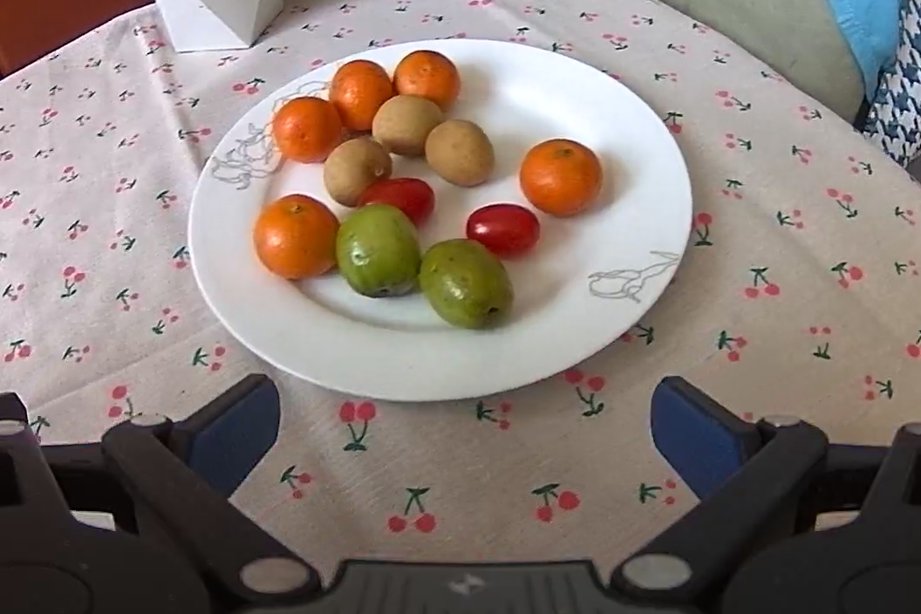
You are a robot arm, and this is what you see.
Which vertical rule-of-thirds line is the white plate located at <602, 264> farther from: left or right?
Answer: left
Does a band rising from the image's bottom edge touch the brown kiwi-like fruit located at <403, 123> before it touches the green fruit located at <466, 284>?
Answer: no
